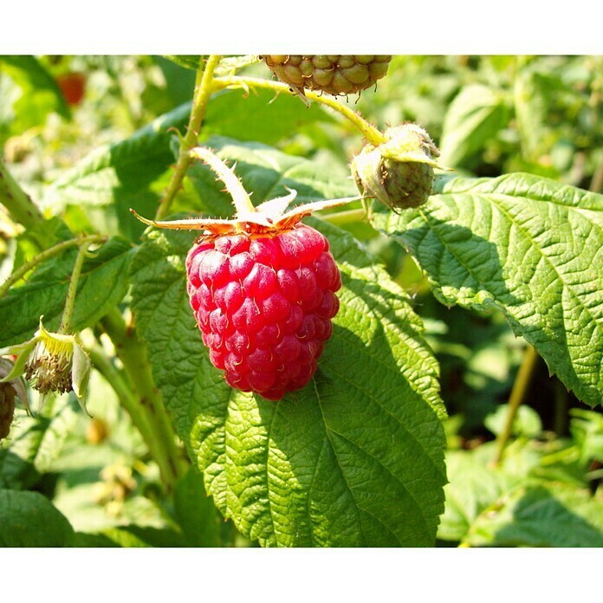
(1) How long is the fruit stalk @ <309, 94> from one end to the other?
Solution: 2.5 cm
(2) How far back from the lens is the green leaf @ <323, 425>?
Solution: 16.2 cm
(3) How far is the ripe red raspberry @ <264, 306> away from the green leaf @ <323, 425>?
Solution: 2.3 cm
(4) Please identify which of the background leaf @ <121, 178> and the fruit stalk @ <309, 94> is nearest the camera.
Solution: The fruit stalk
